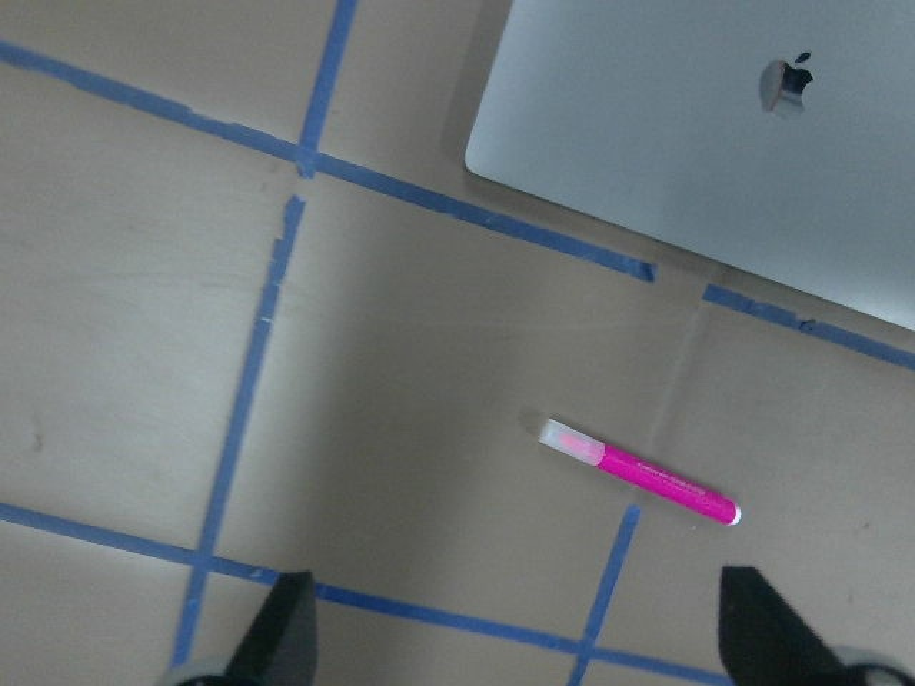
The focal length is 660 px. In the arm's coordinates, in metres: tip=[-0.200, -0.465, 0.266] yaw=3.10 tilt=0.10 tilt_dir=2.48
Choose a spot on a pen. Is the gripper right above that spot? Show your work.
Pen: pixel (639, 473)
Spot straight below the gripper: (447, 366)
Offset right in the image ≈ 0.122 m
Offset up in the image ≈ -0.069 m
Image right, in the arm's axes = (cos(yaw), sin(yaw)) = (cos(3.10), sin(3.10)) = (-0.999, 0.042)
Image up, in the arm's axes = (-sin(yaw), cos(yaw)) = (-0.042, -0.999)
Move = offset right · image right + offset up · image up = 0.122 · (-0.999, 0.042) + (-0.069) · (-0.042, -0.999) = (-0.119, 0.074) m
New position = tip + move = (-0.200, -0.465) + (-0.119, 0.074) = (-0.319, -0.391) m
Distance to move = √((-0.119)² + 0.074²) = 0.140 m
Lined up (within 0.02 m)? 0.140 ≥ 0.02, so no
